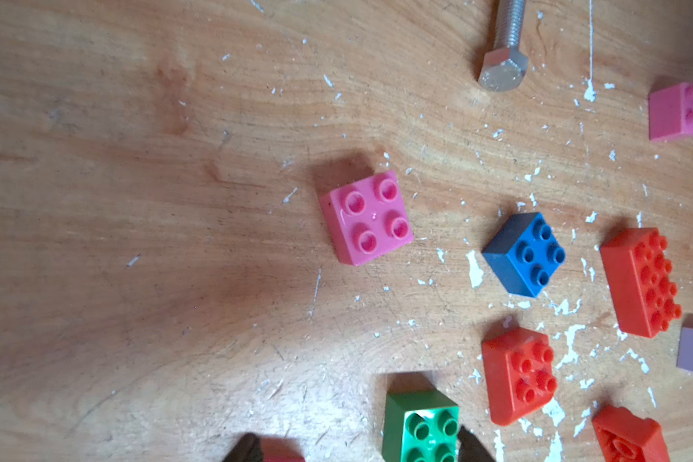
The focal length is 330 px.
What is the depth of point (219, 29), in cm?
13.2
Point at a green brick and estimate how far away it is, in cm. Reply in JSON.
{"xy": [421, 415], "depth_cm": 15.5}
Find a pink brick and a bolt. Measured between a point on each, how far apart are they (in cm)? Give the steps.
Pink brick: pixel (363, 209), depth ≈ 13.4 cm
Bolt: pixel (505, 66), depth ≈ 16.4 cm
Gap in the image plane ≈ 10.2 cm
Depth gap = 16.4 - 13.4 = 3.0 cm
Straight-line distance = sqrt(gap in the image plane^2 + depth gap^2) = sqrt(10.2^2 + 3.0^2) = 10.6 cm
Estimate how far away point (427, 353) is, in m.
0.176
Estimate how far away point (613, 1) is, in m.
0.217
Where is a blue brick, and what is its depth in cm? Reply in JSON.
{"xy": [524, 254], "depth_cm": 16.9}
